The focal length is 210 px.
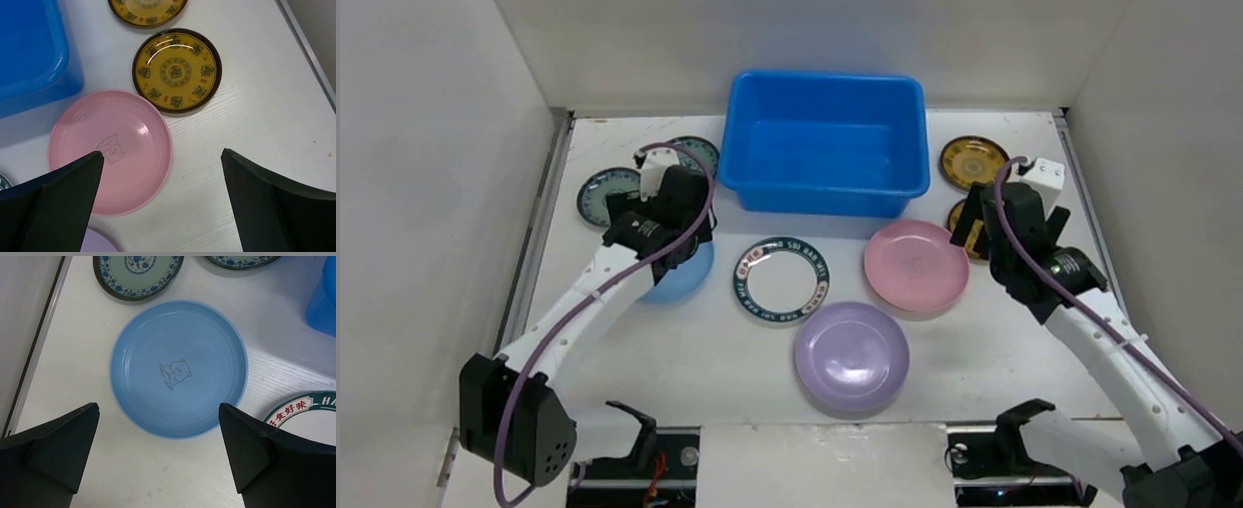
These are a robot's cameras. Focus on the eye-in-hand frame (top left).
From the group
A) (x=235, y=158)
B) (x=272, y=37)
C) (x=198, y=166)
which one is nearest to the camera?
(x=235, y=158)

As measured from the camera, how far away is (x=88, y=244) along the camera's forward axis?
329mm

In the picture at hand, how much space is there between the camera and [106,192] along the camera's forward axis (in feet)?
1.112

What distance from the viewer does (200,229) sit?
0.326 metres

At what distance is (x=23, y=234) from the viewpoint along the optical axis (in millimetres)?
69

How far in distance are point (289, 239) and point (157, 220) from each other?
291mm

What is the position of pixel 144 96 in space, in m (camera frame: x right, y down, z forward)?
(-0.041, -0.051, 0.346)

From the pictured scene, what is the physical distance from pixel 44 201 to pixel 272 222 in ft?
0.289

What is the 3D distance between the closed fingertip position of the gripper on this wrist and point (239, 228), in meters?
0.067

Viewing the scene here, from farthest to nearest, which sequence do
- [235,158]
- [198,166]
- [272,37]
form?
[272,37]
[198,166]
[235,158]

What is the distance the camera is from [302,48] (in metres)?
0.368

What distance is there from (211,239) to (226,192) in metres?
0.077

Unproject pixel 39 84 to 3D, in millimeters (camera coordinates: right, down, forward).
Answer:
(-151, -50, 239)

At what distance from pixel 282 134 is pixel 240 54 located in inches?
6.11

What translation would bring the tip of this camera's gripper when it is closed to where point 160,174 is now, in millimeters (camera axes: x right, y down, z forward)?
(-9, 57, 190)

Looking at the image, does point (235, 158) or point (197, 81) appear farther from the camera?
point (197, 81)

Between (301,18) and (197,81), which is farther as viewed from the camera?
(301,18)

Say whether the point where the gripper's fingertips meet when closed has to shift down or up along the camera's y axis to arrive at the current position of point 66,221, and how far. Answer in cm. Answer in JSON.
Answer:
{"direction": "down", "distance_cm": 2.5}

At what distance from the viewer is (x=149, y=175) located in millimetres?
340

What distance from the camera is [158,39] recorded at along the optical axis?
36.0 cm

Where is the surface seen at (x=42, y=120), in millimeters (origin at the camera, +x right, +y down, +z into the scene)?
(-222, -12, 360)

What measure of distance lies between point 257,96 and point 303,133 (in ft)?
0.316

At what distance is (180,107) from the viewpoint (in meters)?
0.345

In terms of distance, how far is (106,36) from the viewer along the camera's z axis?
0.377 meters

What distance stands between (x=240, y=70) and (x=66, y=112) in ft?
0.996

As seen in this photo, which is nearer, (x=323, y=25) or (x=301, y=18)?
(x=323, y=25)

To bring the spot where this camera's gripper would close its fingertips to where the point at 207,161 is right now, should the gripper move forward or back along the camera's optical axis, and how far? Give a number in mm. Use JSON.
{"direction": "forward", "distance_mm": 191}
